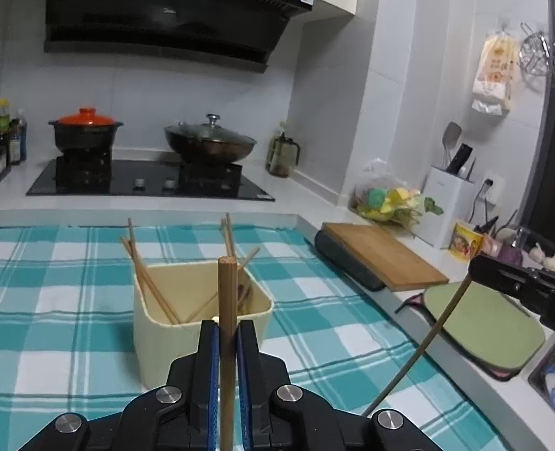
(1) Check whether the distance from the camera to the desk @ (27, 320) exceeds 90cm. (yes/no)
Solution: No.
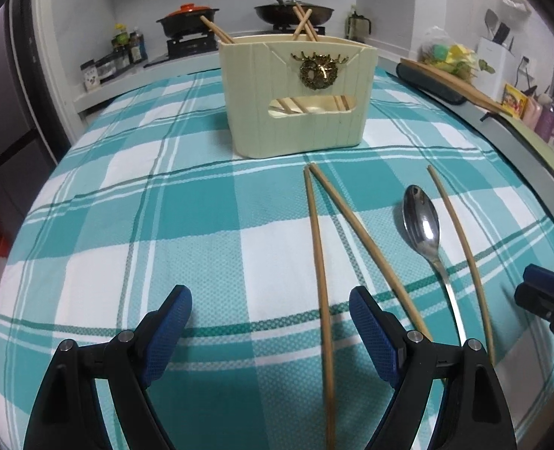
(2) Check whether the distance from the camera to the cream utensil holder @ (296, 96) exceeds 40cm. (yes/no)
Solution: No.
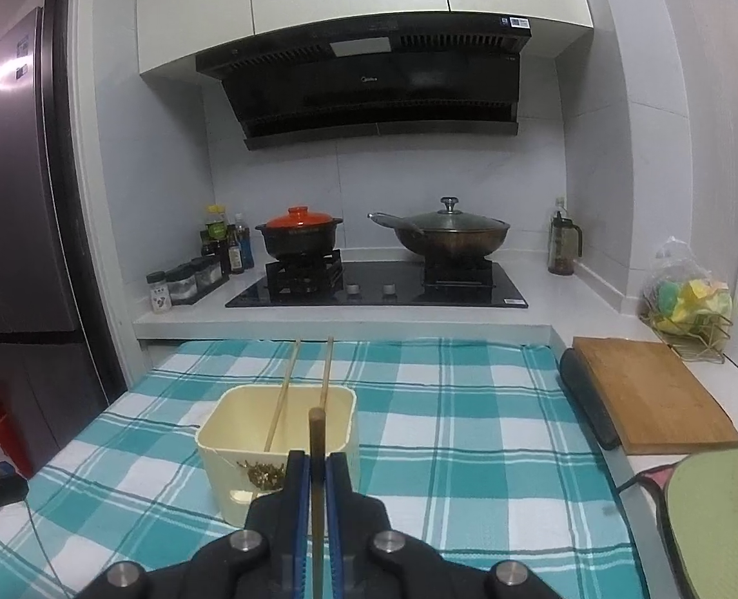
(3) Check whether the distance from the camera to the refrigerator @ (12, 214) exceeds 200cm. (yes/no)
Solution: No.
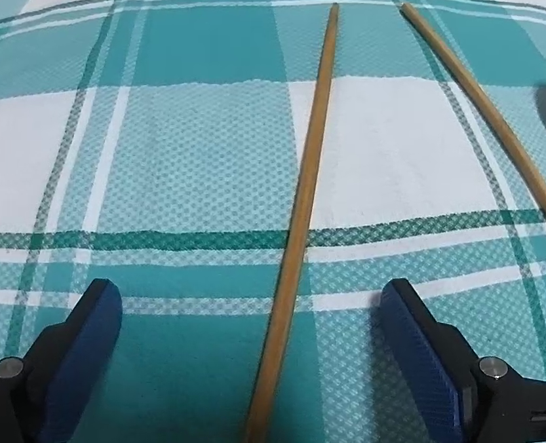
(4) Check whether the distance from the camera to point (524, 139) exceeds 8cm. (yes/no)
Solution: Yes.
